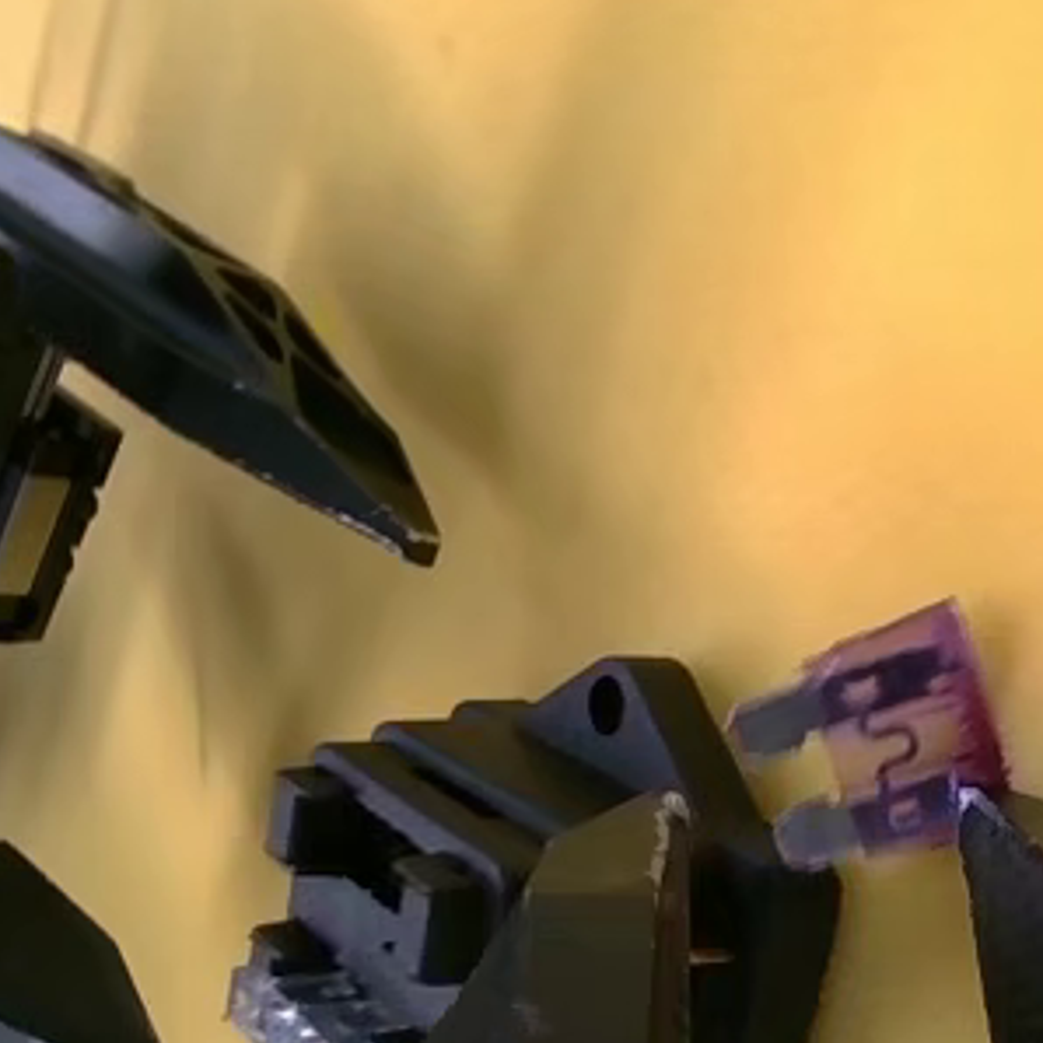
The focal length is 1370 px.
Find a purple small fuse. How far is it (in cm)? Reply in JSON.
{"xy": [890, 698], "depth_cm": 10.4}
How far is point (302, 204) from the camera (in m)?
0.199
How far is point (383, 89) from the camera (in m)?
0.180
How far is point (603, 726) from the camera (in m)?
0.129
